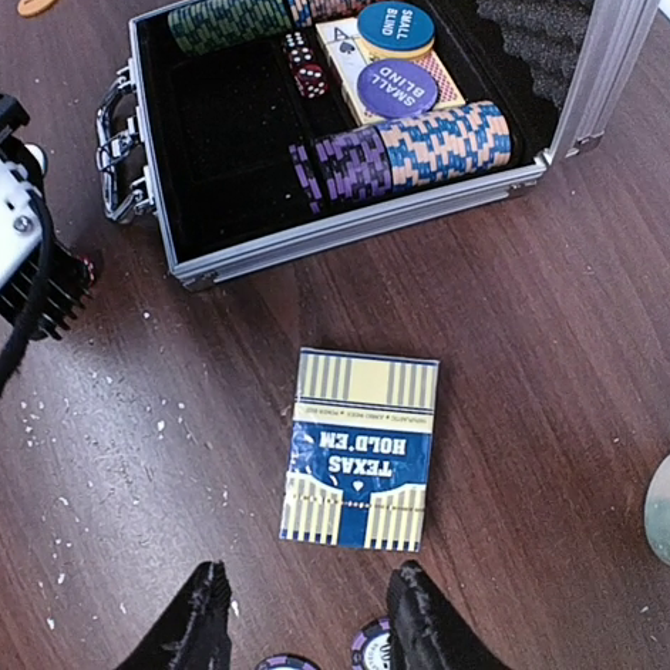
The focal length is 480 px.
1. What lateral offset do the fingertips have to make up to be aligned with the case @ (x=194, y=157) in mm? No need to be exact. Tell me briefly.
About 65 mm left.
2. How far left or right, up or down, and forward or back must the fingertips move to reach the dark poker chip @ (x=370, y=647) in mm? No need to be exact. Use a full sentence.
The fingertips need to go 34 mm right, 143 mm down and 59 mm forward.
3. Left or right: which way must the jaws travel to line up with the handle @ (x=114, y=147)? Tell me briefly.
Left, no doubt.
4. Find the left/right offset of the striped card deck @ (x=364, y=414) relative to the tips of the gripper. Answer in mm. No need to be exact. Tell me briefly.
Should be 28 mm right.
5. Question for the scene: gripper goes 90 mm ahead in its facing direction — is the striped card deck @ (x=364, y=414) still beyond it?
yes
6. In gripper-forward terms, how far away is the case @ (x=194, y=157) from the tips in mm? No need to be exact. Tell me briefly.
The case @ (x=194, y=157) is 226 mm ahead.
7. Tool tip moves 470 mm along its heading. Still short of the handle @ (x=114, y=147) afterwards?
no
